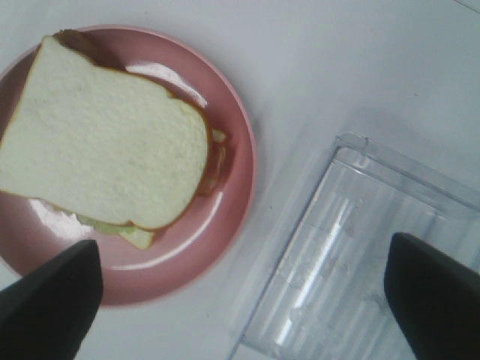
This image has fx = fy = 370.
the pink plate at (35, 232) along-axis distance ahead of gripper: 0.150 meters.
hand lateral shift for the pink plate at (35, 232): 0.150 meters left.
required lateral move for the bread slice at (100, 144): Left.
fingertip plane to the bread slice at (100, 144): 0.148 meters.
